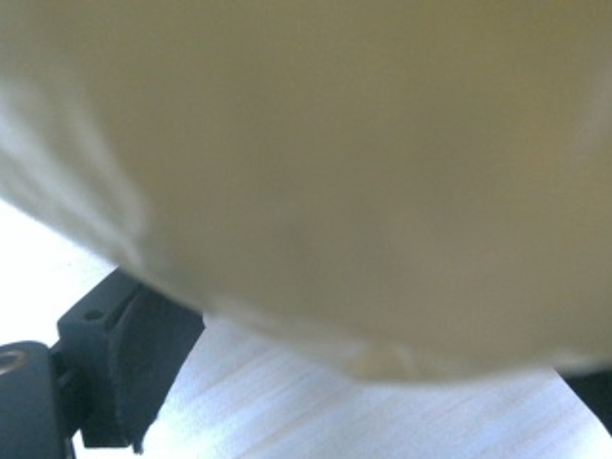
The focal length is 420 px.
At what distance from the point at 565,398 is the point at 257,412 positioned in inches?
5.24

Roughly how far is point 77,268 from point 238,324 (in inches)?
2.82

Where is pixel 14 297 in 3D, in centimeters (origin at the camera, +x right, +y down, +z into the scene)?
(-11.6, 2.7, 16.8)

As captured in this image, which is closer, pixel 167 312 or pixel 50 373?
pixel 50 373

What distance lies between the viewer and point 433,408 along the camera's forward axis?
0.551ft

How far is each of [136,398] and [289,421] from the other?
0.101m

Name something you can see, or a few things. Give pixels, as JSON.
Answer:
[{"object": "yellow bag", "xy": [373, 173]}]

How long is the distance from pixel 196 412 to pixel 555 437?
14.7 centimetres

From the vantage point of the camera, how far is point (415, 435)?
0.163 m

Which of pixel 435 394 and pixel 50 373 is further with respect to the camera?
pixel 435 394

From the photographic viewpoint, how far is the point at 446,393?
0.563 ft

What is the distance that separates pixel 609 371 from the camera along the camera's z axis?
7.2 centimetres

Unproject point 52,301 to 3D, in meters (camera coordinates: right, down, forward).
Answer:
(-0.102, 0.029, 0.169)

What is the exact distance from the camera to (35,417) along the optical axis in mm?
52

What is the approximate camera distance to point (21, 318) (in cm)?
16.5

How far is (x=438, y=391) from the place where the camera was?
17.2 centimetres

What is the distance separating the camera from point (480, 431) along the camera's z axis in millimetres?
166

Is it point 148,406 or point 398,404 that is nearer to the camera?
point 148,406
